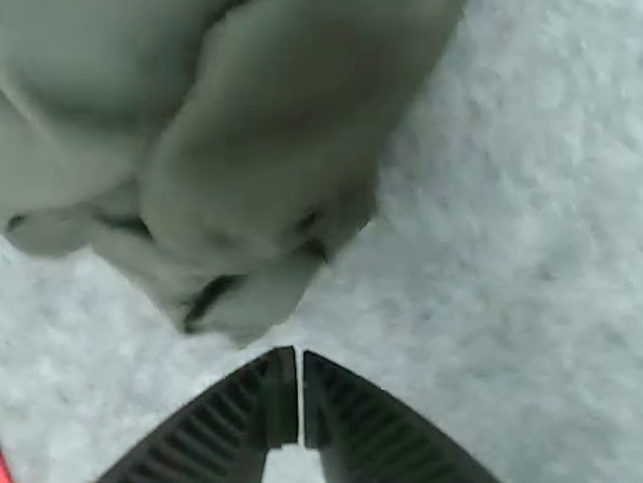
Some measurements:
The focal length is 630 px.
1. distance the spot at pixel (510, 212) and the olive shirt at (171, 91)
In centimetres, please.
Approximately 9.9 centimetres.
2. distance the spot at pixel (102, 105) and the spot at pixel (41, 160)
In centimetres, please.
Approximately 2.0 centimetres.
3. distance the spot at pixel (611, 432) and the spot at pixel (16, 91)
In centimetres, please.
Approximately 18.5 centimetres.
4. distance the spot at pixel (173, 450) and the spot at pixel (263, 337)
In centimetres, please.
Approximately 9.7 centimetres.
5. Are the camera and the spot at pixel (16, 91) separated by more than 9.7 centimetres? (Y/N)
Y.
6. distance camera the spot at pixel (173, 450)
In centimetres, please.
Approximately 9.8 centimetres.
